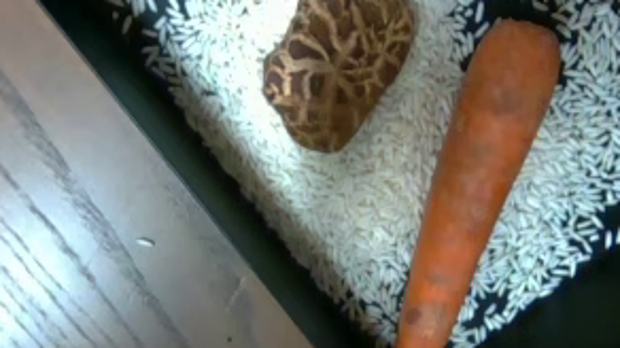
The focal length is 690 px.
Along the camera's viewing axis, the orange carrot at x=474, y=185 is 23.8 centimeters out.
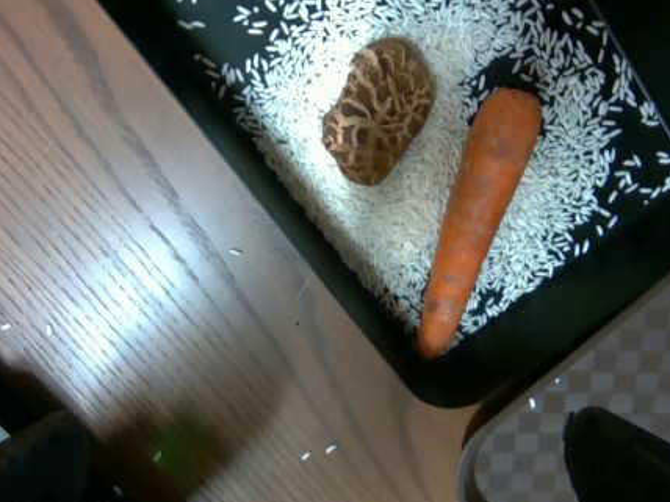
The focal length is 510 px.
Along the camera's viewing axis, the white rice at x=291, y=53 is 24.0 centimeters out.
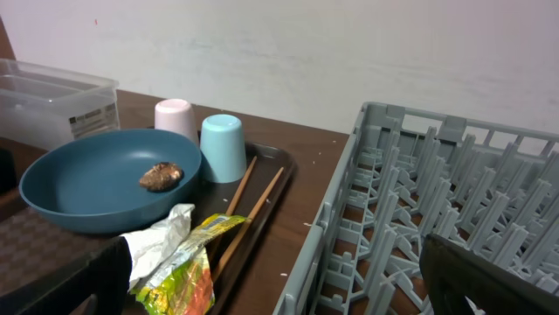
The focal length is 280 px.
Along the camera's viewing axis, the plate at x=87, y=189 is 37.7 centimeters out.
